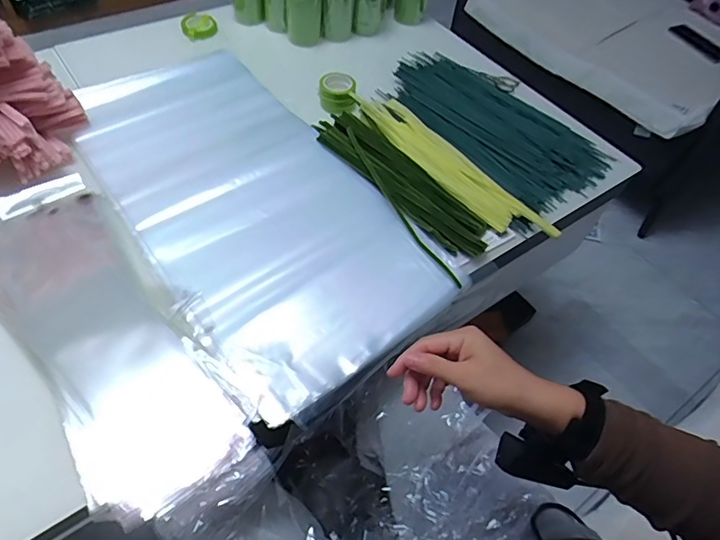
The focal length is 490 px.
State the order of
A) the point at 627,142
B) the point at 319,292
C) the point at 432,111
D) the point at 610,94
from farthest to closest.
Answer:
the point at 610,94, the point at 627,142, the point at 432,111, the point at 319,292

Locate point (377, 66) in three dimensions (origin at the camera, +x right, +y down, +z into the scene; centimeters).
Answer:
(3.2, -37.6, 91.4)

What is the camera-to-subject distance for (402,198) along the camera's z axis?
698 mm

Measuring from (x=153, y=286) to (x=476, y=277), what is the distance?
42.4 cm

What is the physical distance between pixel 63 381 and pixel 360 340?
31.6 cm

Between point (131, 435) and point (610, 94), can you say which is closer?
point (131, 435)

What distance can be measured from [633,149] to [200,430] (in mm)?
1270

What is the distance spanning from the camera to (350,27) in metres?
0.979

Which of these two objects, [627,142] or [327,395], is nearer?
[327,395]

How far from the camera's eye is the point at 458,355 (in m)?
0.428

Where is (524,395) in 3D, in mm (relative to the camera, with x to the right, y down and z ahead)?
(135, 103, 407)

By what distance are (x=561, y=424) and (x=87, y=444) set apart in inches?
16.99

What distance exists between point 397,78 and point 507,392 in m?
0.679

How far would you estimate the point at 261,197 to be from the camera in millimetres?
680

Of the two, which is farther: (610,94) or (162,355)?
(610,94)

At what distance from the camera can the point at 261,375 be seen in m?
0.534

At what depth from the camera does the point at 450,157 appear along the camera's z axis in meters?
0.775

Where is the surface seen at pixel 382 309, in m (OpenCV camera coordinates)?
(0.028, 0.050, 0.615)

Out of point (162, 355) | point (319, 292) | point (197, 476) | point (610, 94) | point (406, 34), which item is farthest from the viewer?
point (610, 94)

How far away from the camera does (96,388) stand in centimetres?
50.3

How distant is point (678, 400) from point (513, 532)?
3.024 feet

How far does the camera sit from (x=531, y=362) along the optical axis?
1.188 metres

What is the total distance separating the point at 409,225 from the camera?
2.213 ft
